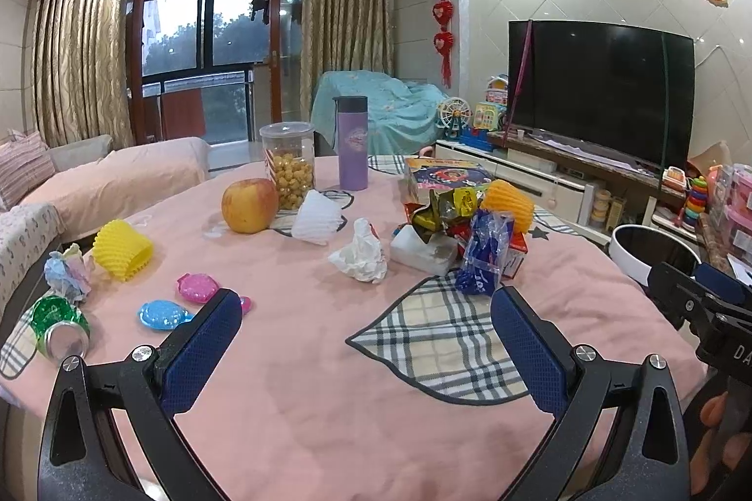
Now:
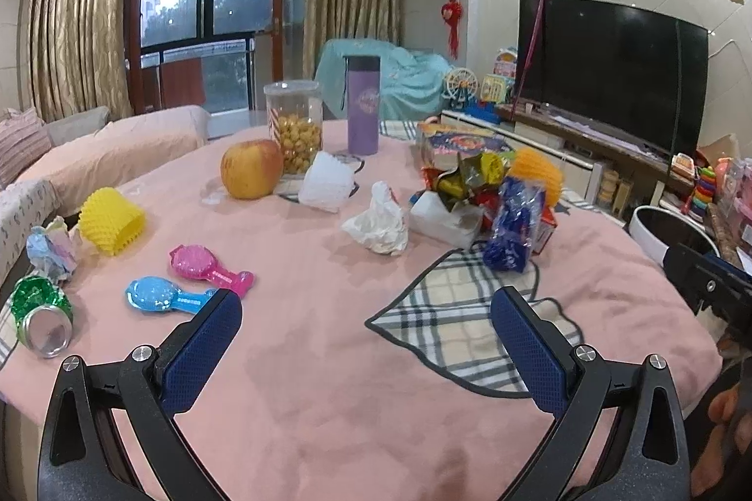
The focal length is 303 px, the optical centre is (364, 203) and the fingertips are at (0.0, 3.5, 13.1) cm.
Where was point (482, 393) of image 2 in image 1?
[447, 401]
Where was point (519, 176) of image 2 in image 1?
[490, 208]
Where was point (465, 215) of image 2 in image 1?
[440, 245]
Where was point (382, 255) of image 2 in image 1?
[364, 283]
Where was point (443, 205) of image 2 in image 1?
[419, 238]
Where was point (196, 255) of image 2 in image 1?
[200, 282]
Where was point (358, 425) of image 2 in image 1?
[337, 427]
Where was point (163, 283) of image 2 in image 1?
[171, 306]
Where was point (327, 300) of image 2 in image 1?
[313, 322]
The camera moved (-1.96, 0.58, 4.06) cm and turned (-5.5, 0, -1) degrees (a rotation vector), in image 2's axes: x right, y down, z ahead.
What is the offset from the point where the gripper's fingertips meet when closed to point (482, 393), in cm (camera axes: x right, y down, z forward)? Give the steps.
In image 1: (447, 401)
Lens distortion: too large to triangulate
Depth ≈ 16.5 cm
Right of the camera ≈ 8.1 cm
Down from the camera ≈ 13.0 cm
Offset = (right, down, depth) − fingertips = (8.1, 13.0, 16.5) − (0.0, 3.5, 13.1) = (8.1, 9.5, 3.4) cm
Between the fingers? no
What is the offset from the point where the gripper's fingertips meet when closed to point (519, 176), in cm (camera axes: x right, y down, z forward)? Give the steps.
In image 1: (490, 208)
Lens distortion: too large to triangulate
Depth ≈ 31.6 cm
Right of the camera ≈ 17.9 cm
Down from the camera ≈ -3.2 cm
Offset = (right, down, depth) − fingertips = (17.9, -3.2, 31.6) − (0.0, 3.5, 13.1) = (17.9, -6.7, 18.5) cm
Between the fingers? no
